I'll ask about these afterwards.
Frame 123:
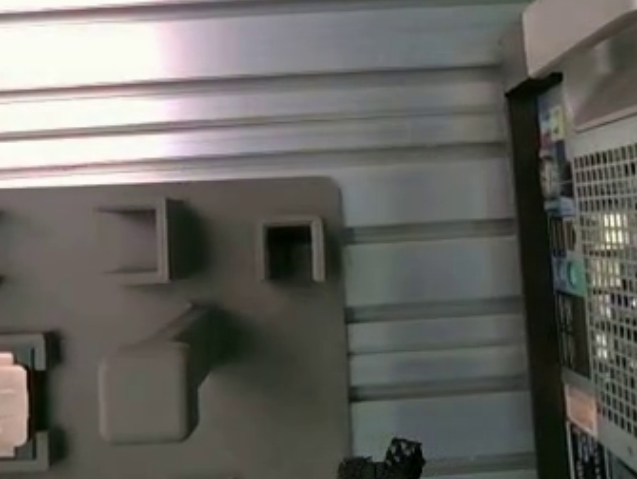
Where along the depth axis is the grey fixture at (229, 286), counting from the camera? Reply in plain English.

Its depth is about 37.7cm.

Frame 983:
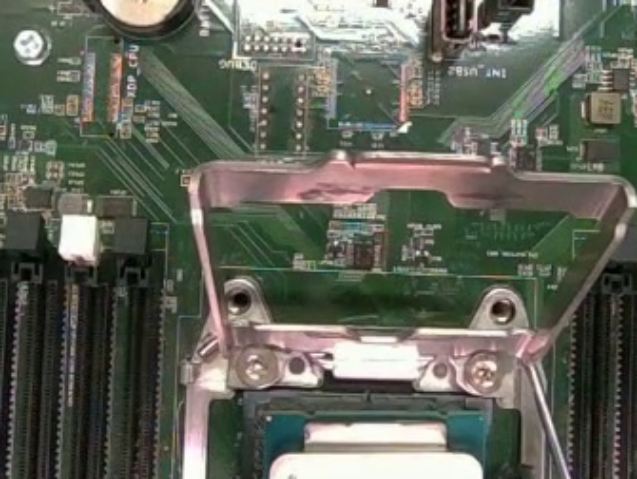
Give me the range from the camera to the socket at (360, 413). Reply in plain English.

Looks like 15.6cm.

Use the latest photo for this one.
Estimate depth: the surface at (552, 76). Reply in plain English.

Close to 16.3cm.

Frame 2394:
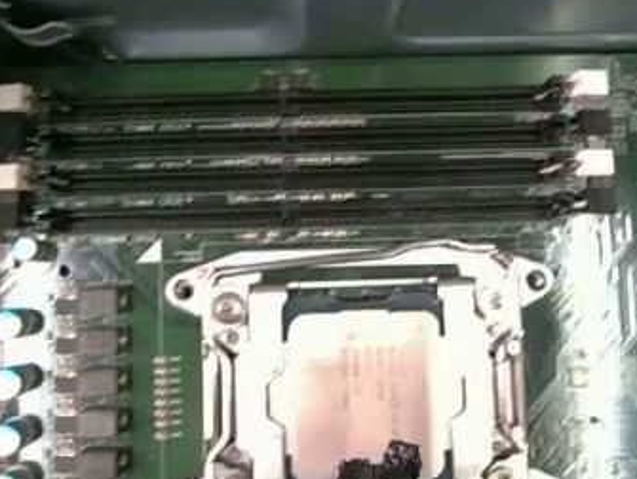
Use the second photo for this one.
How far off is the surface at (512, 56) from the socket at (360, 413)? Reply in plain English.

About 8.3cm, straight-line.

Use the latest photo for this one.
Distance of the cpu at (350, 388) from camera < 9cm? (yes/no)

No

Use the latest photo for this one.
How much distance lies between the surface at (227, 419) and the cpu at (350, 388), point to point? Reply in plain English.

Approximately 3.3cm.

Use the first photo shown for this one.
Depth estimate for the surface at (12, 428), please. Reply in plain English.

The camera is 36.3cm from the surface at (12, 428).

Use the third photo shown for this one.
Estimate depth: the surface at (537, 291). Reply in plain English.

It's roughly 20.4cm from the lens.

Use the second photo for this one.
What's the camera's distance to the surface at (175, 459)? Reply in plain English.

I'd estimate 16.0cm.

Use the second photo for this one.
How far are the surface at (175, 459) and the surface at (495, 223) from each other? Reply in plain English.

My estimate is 8.4cm.

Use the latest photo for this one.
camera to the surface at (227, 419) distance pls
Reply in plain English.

About 19.7cm from the camera.

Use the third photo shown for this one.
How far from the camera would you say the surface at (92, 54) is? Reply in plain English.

Approximately 20.7cm.

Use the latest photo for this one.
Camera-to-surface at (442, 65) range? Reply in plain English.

Approximately 20.7cm.

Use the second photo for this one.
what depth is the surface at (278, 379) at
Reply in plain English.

Close to 15.6cm.

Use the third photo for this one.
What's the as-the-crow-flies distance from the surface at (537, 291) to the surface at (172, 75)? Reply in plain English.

roughly 11.7cm

